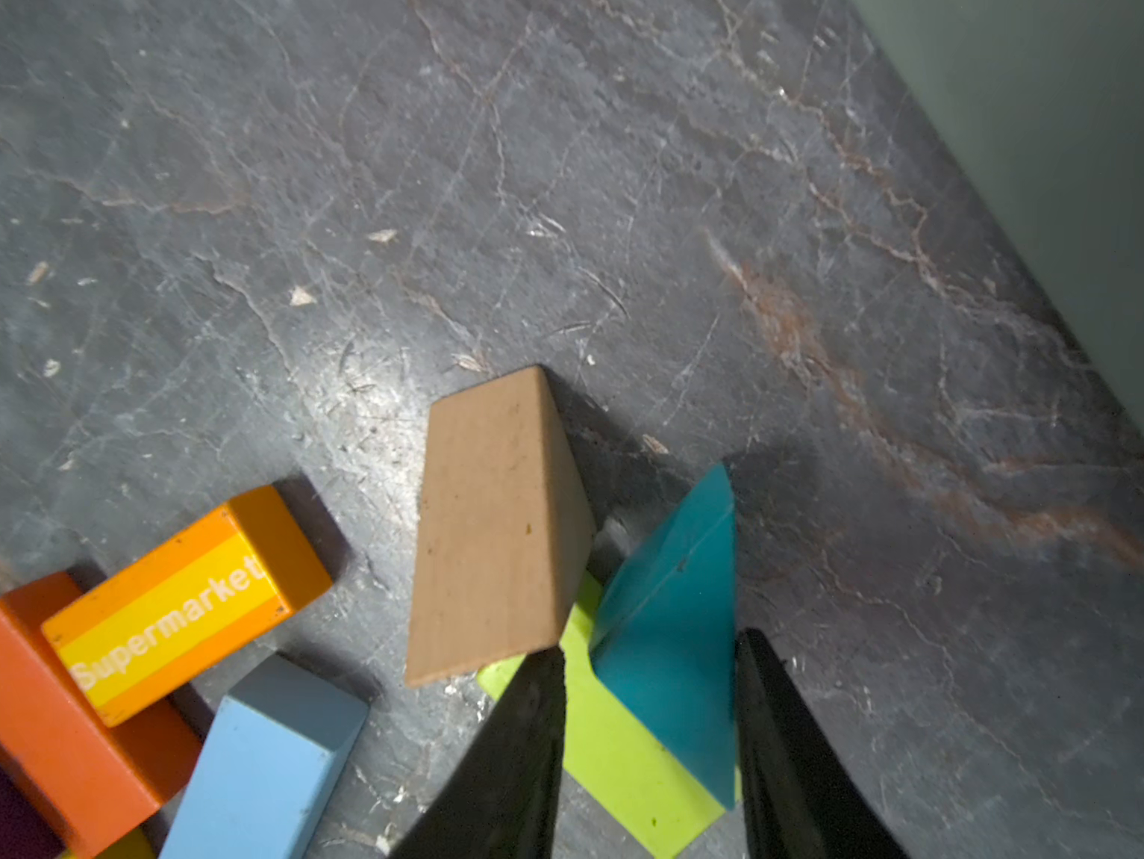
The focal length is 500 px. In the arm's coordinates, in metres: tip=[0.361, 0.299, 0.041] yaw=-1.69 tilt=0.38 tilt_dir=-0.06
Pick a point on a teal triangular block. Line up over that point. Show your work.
Teal triangular block: at (665, 633)
Where the gripper would land: (648, 683)
Offset right in the picture: about 0.003 m
Offset up in the picture: about 0.011 m
Picture right, in the arm's axes = (cos(yaw), sin(yaw)) = (cos(-1.69), sin(-1.69)) = (-0.119, -0.993)
Picture up, in the arm's axes = (-sin(yaw), cos(yaw)) = (0.993, -0.119)
Move = offset right * picture right + offset up * picture up = 0.003 * (-0.119, -0.993) + 0.011 * (0.993, -0.119) = (0.011, -0.004) m
Goal = tip + move = (0.361, 0.299) + (0.011, -0.004) = (0.372, 0.295) m
Length of the move = sqrt(0.011^2 + (-0.004)^2) = 0.012 m
Lined up to begin with (within 0.02 m)? 0.012 < 0.02, so yes
